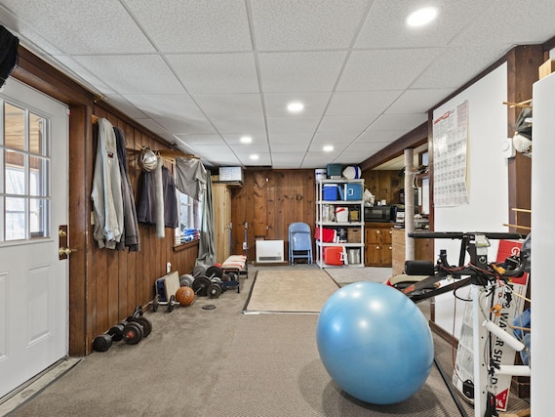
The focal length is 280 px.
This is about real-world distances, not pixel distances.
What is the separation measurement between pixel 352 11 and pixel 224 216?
5.21 m

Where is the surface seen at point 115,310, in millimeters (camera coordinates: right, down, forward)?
(-1644, 1028, 2787)

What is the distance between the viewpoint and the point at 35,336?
200 centimetres

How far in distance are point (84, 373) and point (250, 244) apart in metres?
5.00

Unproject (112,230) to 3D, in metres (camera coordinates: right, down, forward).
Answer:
(-1.43, 0.19, 2.39)

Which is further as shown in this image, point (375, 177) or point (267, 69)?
point (375, 177)

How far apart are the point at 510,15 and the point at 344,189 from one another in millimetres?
4876

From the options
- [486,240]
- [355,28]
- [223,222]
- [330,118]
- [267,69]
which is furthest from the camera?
[223,222]

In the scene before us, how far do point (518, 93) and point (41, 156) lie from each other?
134 inches

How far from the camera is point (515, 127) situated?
5.68 feet

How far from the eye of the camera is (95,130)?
250 centimetres

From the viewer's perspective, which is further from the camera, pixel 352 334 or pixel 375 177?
pixel 375 177

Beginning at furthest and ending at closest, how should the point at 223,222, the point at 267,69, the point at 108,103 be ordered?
the point at 223,222 > the point at 108,103 > the point at 267,69

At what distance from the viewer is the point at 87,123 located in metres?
2.35

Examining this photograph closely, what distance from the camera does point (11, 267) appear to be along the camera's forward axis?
1.81m

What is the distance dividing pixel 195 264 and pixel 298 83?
159 inches

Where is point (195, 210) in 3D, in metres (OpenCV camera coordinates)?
(-1.70, 0.04, 5.70)

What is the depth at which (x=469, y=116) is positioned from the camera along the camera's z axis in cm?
229

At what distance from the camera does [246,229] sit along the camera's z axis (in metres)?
6.96

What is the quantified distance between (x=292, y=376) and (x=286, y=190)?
17.3 feet

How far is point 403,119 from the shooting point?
10.5 ft

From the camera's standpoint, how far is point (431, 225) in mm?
2983

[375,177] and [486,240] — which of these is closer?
[486,240]
